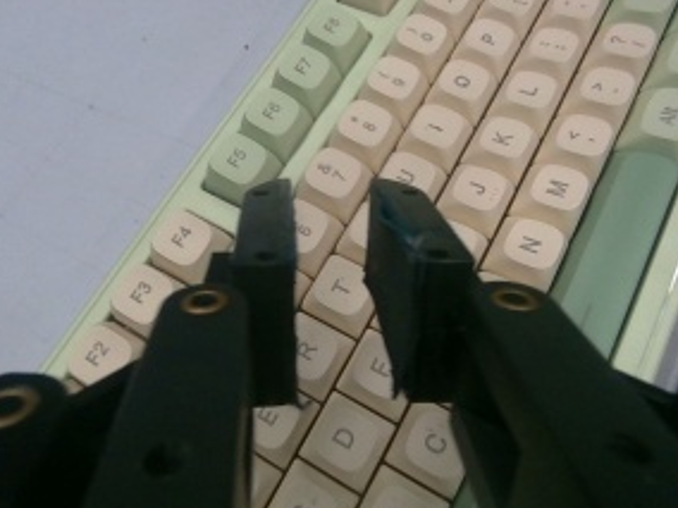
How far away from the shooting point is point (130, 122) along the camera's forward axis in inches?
8.43

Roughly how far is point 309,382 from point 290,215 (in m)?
0.053

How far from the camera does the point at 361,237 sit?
0.143m

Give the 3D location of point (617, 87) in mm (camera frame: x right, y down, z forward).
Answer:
(80, -49, 156)

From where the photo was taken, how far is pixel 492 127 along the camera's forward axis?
0.154m

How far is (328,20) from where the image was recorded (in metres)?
0.169

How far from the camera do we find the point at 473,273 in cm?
8.5

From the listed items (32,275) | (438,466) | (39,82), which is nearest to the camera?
(438,466)

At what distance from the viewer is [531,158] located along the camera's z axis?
0.511 ft

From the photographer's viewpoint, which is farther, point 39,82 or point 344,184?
point 39,82

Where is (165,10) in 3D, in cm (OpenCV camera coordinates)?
(-8.3, -11.6, 24.1)

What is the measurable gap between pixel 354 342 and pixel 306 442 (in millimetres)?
28

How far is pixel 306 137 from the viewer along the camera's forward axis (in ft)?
0.531

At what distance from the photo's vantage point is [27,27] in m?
0.249

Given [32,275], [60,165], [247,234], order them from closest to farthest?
[247,234], [32,275], [60,165]

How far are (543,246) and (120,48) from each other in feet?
0.671

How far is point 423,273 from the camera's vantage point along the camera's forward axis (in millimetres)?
81

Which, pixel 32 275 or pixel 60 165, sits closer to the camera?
pixel 32 275

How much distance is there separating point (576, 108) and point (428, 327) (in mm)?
106

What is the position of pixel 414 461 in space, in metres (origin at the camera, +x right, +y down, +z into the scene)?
(0.017, 0.048, 0.119)

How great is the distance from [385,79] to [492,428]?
0.115 metres

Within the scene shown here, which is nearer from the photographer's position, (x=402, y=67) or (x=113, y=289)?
(x=113, y=289)

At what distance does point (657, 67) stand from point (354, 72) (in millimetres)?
91
